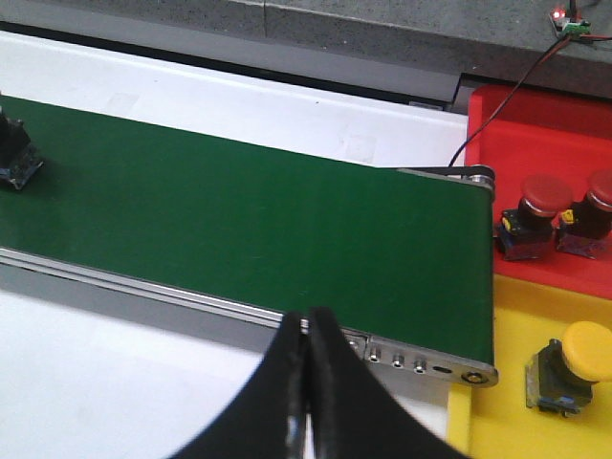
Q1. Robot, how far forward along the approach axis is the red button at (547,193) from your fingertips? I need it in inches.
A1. 9.8 in

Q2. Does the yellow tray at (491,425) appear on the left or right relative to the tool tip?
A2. right

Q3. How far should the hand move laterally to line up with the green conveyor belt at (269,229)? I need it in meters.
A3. left by 0.030 m

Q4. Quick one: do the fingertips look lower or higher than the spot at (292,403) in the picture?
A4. higher

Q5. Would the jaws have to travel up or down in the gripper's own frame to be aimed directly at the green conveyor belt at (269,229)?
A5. down

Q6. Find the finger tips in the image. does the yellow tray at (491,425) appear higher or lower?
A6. lower

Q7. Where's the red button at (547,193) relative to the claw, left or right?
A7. right

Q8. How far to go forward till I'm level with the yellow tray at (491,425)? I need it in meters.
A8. 0.160 m

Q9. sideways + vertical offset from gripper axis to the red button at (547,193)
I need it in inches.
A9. right by 7.1 in, down by 1.5 in

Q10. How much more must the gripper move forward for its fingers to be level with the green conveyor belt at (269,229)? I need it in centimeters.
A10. 22.3 cm

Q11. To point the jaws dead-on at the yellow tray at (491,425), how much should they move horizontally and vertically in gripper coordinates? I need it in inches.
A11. right by 5.0 in, down by 7.0 in

